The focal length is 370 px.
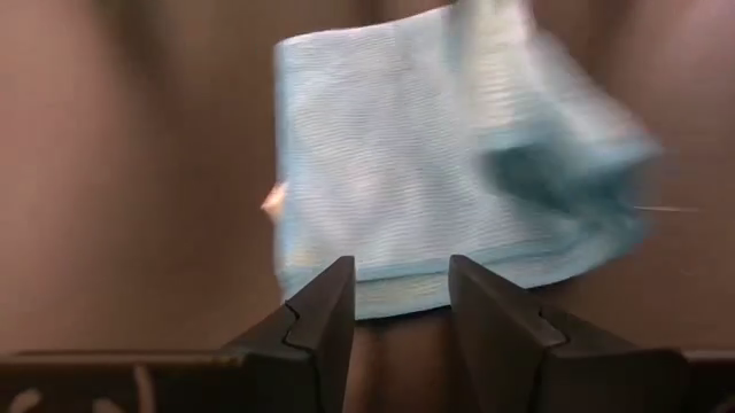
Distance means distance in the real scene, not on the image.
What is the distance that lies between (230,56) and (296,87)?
0.070 m

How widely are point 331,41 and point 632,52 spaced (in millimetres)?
154

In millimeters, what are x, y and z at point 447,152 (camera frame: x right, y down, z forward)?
(32, -24, 156)

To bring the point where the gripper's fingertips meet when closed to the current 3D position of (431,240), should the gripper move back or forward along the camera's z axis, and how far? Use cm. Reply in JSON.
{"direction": "forward", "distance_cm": 3.5}

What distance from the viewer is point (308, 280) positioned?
0.144 meters

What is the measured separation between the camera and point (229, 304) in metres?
0.150

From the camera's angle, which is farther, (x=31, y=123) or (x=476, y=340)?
(x=31, y=123)

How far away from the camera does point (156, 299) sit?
0.509 feet

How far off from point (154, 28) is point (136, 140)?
0.095m

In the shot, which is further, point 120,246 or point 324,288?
point 120,246

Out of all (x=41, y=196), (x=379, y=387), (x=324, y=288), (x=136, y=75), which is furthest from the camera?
(x=136, y=75)

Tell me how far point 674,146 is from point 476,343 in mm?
146

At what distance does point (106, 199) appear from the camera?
18.2cm

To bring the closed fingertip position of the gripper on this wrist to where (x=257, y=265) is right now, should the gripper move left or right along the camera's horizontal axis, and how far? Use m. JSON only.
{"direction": "left", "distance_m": 0.058}

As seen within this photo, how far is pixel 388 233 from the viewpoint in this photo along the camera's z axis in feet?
0.483

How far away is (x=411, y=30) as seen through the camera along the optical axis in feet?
0.599

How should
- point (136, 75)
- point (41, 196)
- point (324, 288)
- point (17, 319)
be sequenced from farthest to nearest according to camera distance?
point (136, 75) → point (41, 196) → point (17, 319) → point (324, 288)

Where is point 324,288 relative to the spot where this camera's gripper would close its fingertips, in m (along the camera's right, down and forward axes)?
(-0.020, -0.002, -0.028)

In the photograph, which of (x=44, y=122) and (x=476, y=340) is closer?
(x=476, y=340)

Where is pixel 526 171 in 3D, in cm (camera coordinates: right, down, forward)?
(6.0, -1.5, 14.3)

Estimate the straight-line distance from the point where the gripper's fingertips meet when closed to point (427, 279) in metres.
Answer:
0.034

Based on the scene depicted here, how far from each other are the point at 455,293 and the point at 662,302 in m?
0.091

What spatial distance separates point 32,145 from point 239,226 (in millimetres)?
142

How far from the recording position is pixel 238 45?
0.224m

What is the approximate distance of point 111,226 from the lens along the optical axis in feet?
0.572

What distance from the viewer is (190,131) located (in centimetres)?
19.7

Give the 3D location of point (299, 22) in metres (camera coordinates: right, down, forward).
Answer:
(-0.044, -0.115, 0.227)
